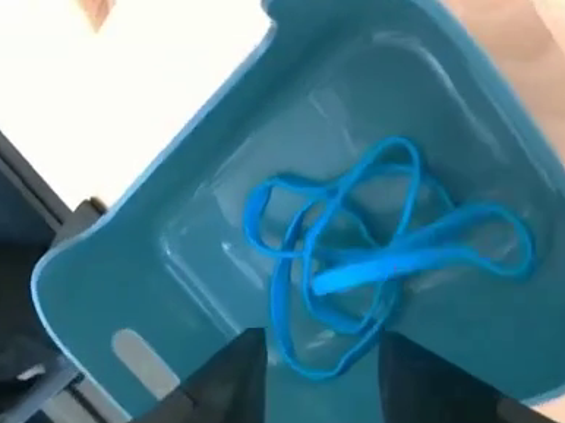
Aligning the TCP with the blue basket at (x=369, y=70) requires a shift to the right.
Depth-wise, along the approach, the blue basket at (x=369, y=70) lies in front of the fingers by 6 cm.
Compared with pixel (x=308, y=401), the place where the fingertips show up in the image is higher.
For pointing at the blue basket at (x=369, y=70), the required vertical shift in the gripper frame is up.
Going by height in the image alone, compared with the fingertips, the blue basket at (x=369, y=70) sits higher.
